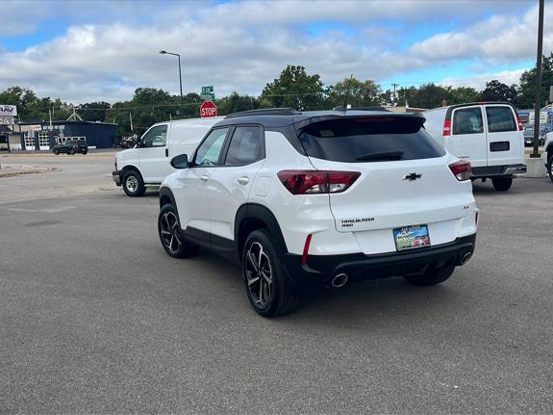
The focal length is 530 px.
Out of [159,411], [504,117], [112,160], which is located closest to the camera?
[159,411]

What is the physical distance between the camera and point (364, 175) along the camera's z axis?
167 inches

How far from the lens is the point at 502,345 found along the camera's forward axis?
405cm

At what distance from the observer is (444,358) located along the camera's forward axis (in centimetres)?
384

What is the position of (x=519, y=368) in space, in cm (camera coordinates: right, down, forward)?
(168, 111, 365)

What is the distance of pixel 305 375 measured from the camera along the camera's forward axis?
12.1 feet

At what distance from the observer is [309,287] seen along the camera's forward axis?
432cm

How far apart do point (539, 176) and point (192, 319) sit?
1463 cm

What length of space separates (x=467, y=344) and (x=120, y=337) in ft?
9.29

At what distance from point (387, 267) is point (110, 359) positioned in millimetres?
2261

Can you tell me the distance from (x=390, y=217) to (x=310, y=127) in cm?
102

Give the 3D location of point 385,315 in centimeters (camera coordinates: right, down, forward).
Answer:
(98, 97, 480)

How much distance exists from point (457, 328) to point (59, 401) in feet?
10.1

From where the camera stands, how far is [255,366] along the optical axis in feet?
12.7

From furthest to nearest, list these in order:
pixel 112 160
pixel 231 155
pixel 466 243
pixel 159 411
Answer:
pixel 112 160, pixel 231 155, pixel 466 243, pixel 159 411

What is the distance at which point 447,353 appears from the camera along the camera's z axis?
3.93 metres

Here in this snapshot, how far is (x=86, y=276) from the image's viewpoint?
657 cm

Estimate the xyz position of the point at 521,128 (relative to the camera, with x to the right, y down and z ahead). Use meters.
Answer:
(5.72, -1.84, 12.31)

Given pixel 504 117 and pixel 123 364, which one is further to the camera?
pixel 504 117

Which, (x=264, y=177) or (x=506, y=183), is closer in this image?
(x=264, y=177)

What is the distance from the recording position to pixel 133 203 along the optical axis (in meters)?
13.8

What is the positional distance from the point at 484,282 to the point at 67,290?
4.58 meters

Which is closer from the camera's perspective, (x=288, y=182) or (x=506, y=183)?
(x=288, y=182)
